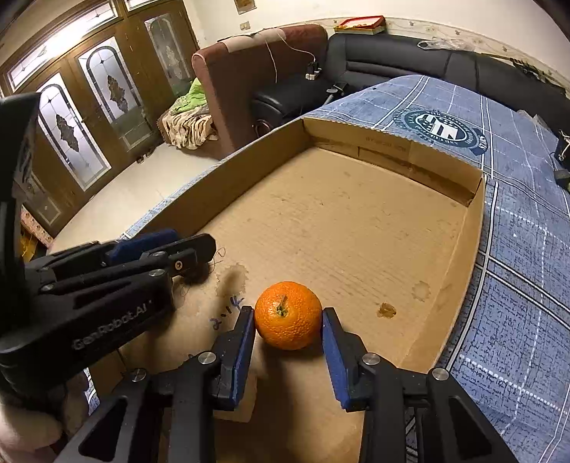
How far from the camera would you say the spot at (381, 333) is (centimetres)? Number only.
11.7
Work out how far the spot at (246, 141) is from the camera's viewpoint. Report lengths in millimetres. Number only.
1473
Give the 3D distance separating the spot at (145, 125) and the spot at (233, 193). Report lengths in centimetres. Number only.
315.1
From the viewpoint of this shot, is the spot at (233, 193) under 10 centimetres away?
no
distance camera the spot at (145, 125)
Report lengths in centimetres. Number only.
246.0
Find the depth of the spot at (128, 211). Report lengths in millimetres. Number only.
1737
